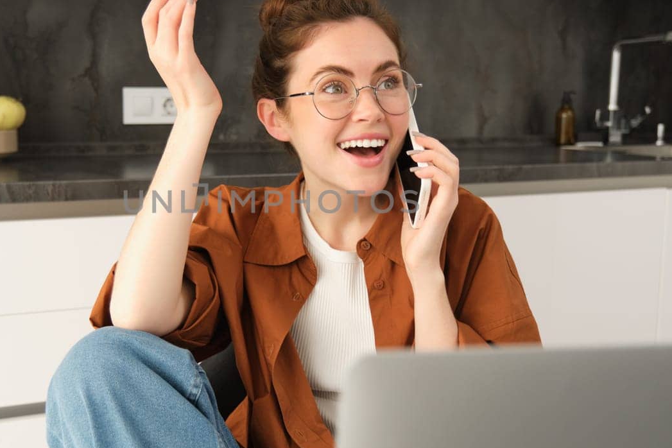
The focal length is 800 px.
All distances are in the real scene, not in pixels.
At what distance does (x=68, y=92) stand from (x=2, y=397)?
0.90 meters

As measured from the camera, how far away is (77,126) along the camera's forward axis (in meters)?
2.15

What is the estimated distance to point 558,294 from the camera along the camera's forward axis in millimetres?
2172

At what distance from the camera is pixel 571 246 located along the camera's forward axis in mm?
2145

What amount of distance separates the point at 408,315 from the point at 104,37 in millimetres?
1387

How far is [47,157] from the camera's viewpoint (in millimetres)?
2093

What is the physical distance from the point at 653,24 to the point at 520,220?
1.41m

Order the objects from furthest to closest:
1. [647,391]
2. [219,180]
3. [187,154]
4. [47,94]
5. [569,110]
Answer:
1. [569,110]
2. [47,94]
3. [219,180]
4. [187,154]
5. [647,391]

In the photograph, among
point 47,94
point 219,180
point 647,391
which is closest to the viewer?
point 647,391

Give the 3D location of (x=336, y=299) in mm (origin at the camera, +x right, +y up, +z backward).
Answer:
(-1, -110, -1179)

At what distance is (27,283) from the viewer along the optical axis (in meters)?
1.54

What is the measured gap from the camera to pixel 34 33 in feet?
6.75

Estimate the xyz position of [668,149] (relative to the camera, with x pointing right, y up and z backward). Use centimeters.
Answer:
(114, 26, -287)

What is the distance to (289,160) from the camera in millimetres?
1965

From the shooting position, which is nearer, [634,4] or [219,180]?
[219,180]

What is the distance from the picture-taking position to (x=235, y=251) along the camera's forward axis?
117cm

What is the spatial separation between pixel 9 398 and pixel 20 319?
164 mm

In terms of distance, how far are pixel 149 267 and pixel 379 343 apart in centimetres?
35

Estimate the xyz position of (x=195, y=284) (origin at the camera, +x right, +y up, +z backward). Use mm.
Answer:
(-189, -82, -1074)

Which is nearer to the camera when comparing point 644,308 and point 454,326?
point 454,326

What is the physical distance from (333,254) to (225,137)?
125cm

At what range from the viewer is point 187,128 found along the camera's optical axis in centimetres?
103

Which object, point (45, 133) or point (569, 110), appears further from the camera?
point (569, 110)
